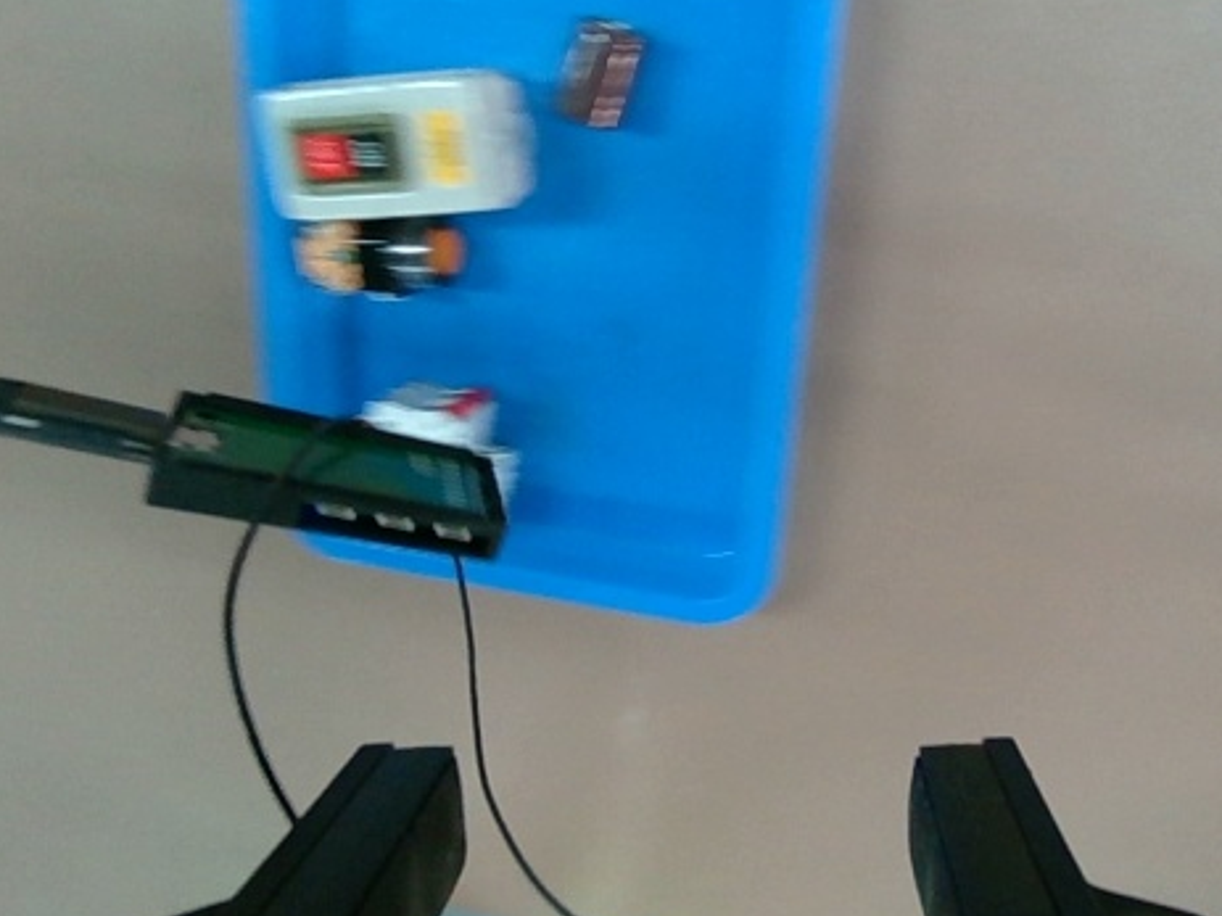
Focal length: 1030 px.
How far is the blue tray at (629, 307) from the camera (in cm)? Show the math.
Actual size ~ 26.6 cm
Edge pixels: (248, 216), (811, 267)
Apparent size = sqrt((811 - 248)**2 + (267 - 216)**2) = 565 px
Depth = focal length * actual size / apparent size = 1030 * 26.6 / 565 = 48.5 cm
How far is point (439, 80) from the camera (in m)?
0.421
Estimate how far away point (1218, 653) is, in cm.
51.0
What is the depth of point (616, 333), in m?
0.501
